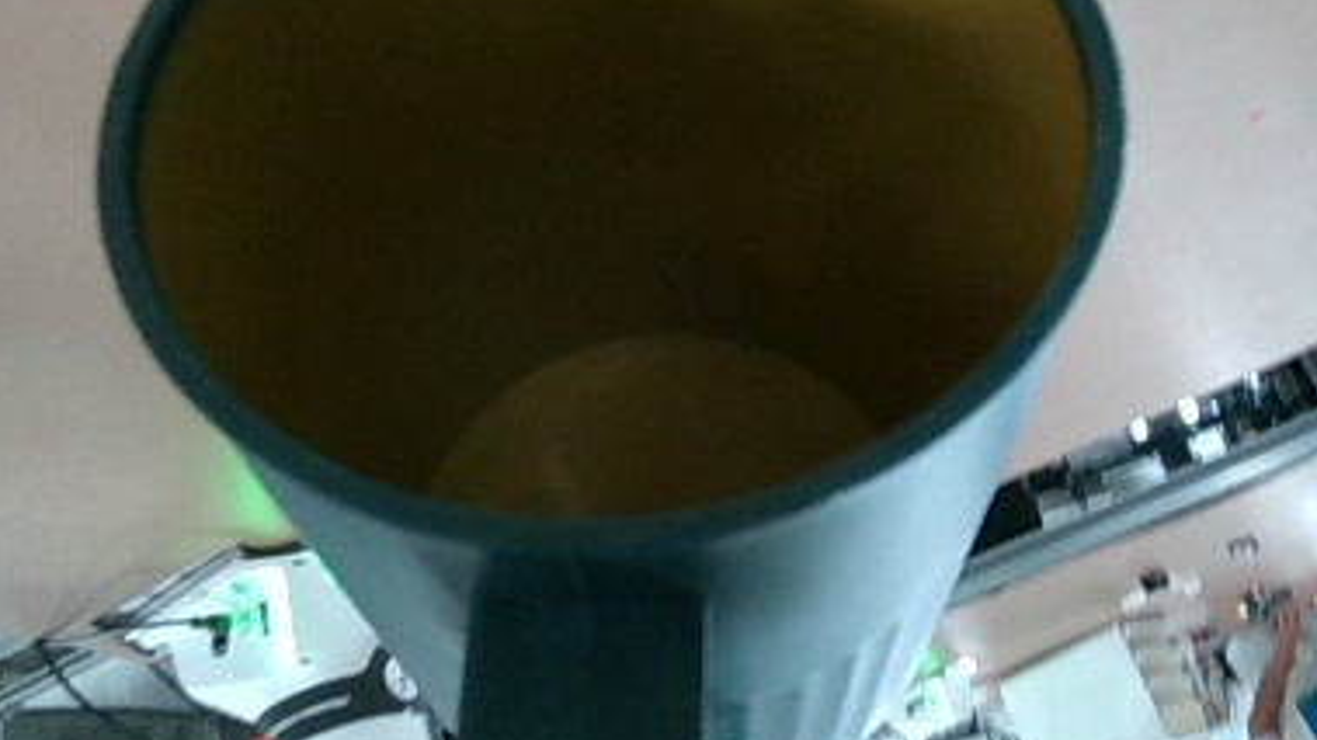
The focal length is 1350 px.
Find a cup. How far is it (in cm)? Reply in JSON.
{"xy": [613, 158], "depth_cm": 16.9}
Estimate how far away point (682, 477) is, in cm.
19.0
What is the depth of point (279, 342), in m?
0.138
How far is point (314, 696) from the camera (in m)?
1.036
